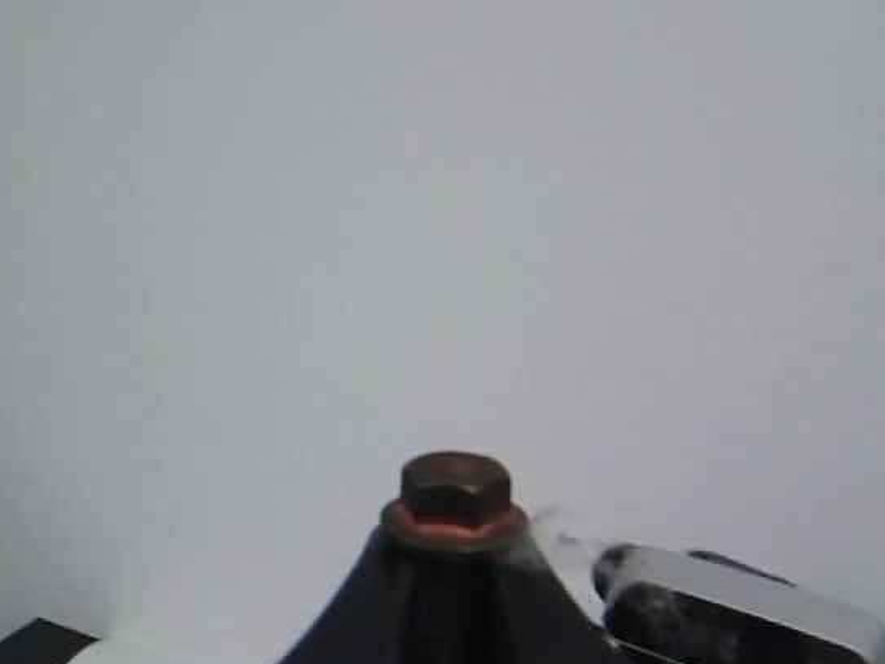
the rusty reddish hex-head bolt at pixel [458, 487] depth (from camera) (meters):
0.103
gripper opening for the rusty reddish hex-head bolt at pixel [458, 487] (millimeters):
15
